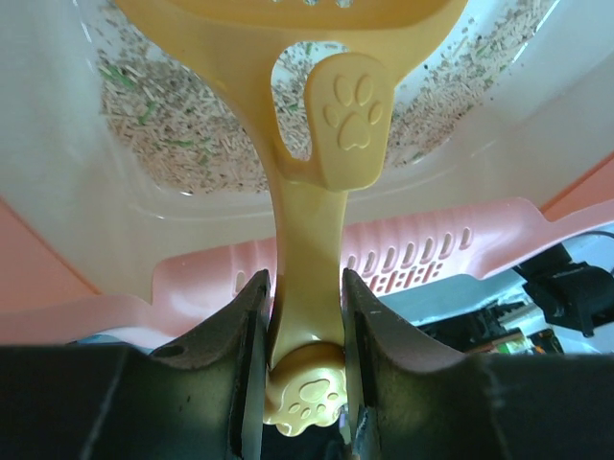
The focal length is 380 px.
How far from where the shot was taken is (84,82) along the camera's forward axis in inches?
6.29

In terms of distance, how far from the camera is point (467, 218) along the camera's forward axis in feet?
0.720

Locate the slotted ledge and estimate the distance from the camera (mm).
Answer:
(413, 254), 224 mm

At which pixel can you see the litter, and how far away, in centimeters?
[182, 144], 20.9 centimeters

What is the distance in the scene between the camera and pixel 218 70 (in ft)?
0.282

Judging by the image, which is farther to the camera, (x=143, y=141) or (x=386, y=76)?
(x=143, y=141)

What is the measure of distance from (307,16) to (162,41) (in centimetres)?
3.3

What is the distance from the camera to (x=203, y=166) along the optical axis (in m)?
0.231

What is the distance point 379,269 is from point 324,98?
6.04 inches

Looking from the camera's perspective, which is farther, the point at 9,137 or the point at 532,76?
the point at 532,76

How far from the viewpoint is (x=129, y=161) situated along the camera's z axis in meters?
0.206

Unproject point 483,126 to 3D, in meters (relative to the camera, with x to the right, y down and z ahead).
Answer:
(0.121, -0.074, 0.266)

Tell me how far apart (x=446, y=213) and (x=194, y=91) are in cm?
15.0

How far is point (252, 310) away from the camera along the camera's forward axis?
0.334 feet

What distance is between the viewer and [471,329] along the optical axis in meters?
3.596

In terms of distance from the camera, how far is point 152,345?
162mm

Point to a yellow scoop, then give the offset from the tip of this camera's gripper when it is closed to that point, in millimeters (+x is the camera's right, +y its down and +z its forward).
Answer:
(307, 287), offset (1, -2, -31)

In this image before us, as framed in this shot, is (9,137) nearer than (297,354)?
No

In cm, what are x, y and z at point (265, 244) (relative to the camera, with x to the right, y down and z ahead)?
(-2.4, 0.7, 19.0)

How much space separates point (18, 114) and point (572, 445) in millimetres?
207
